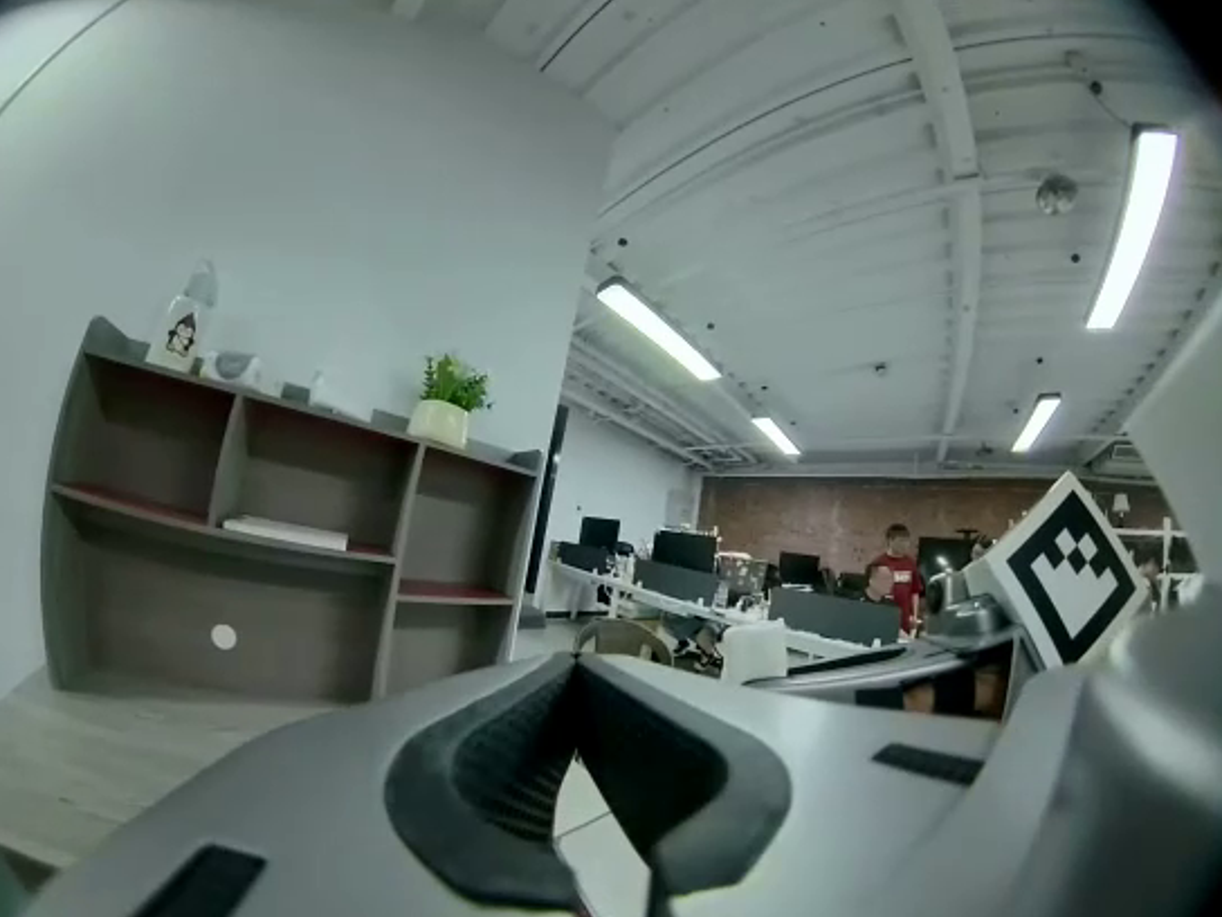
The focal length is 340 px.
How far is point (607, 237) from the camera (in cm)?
173.7
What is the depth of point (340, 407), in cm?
49.6
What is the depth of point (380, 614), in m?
0.564
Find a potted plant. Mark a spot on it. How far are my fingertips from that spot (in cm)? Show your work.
Where the fingertips would meet: pixel (589, 649), depth ≈ 11.0 cm
Potted plant: pixel (454, 387), depth ≈ 59.1 cm
Ahead = object depth − fingertip depth = 59.1 − 11.0 = 48.1 cm
Right of the fingertips ≈ -21.3 cm
Down from the fingertips ≈ -25.0 cm
Distance = √(ahead² + right² + down²) = √(48.1² + (-21.3)² + (-25.0)²) = 58.2 cm
